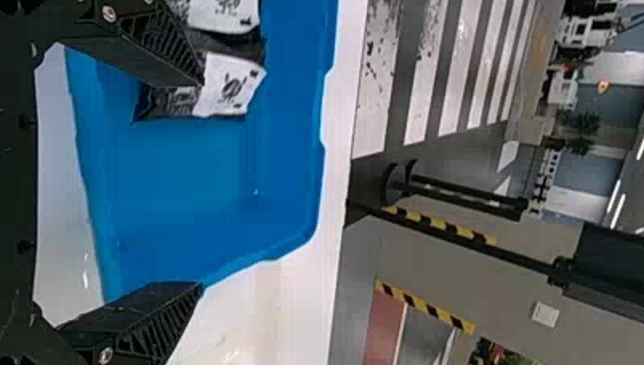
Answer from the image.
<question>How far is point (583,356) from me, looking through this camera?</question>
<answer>199.5 cm from the camera.</answer>
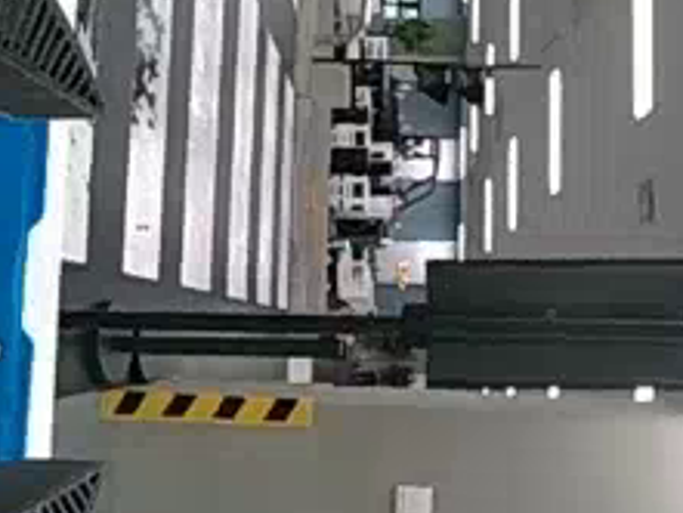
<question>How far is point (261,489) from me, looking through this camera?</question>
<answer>238.2 cm from the camera.</answer>
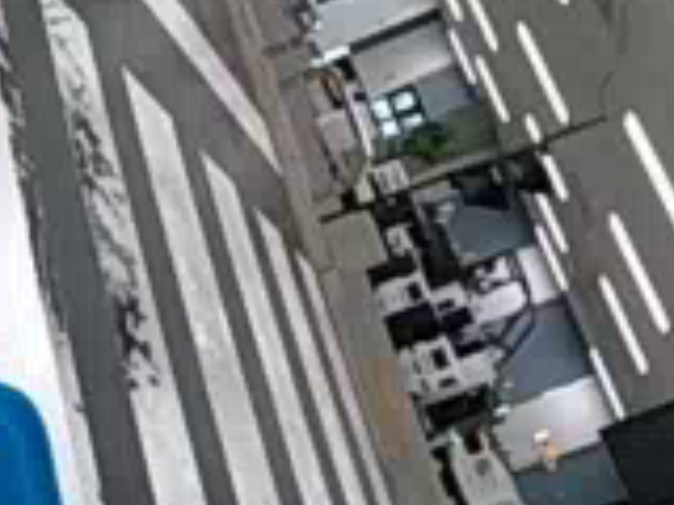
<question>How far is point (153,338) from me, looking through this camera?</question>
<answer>312.5 cm from the camera.</answer>
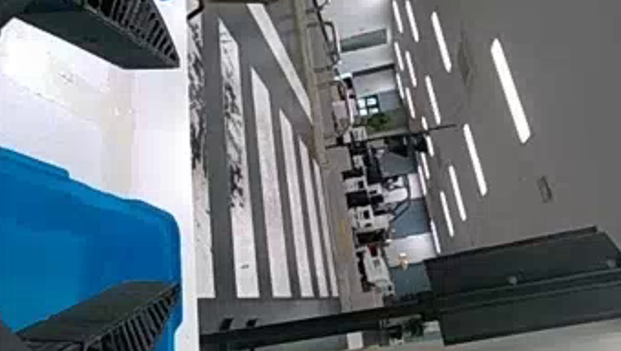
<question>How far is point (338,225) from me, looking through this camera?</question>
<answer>763.1 cm from the camera.</answer>
